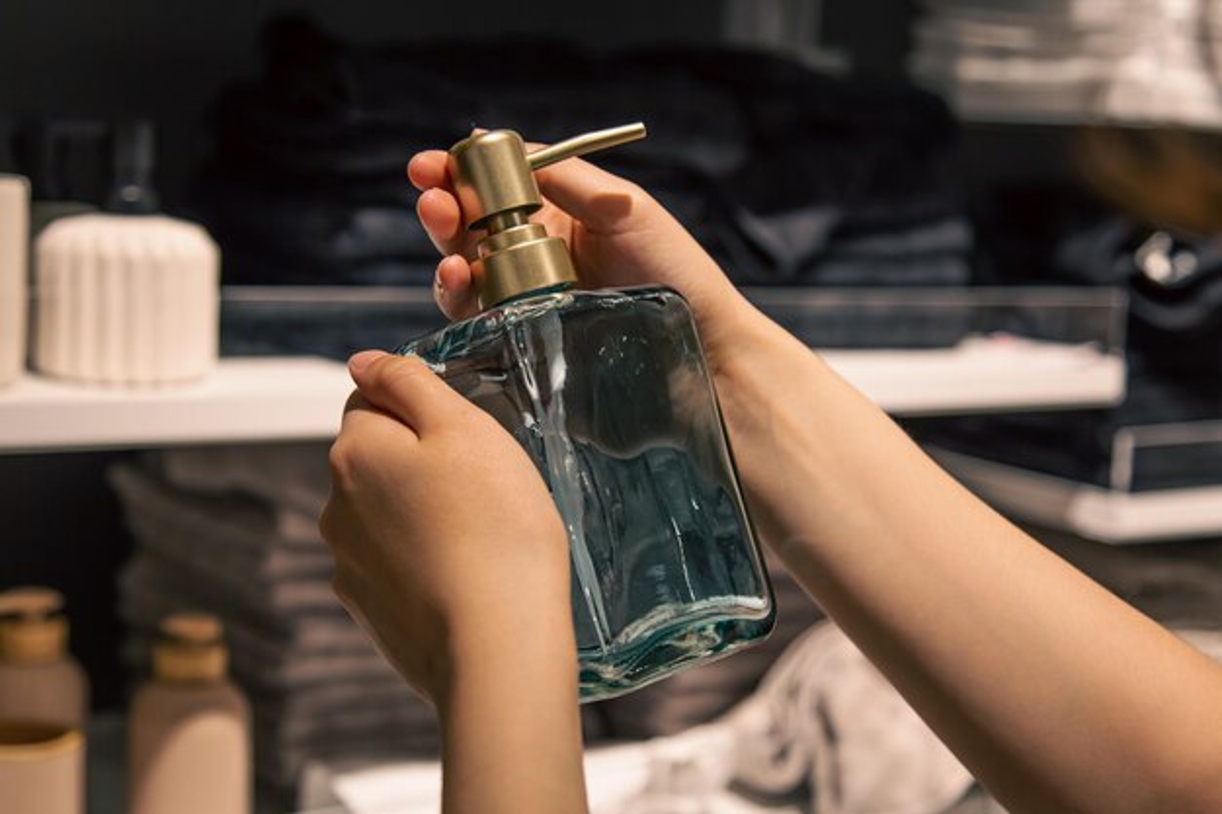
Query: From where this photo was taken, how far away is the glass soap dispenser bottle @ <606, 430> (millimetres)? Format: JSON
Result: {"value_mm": 845}
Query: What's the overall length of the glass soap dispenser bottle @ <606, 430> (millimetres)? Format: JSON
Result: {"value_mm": 175}
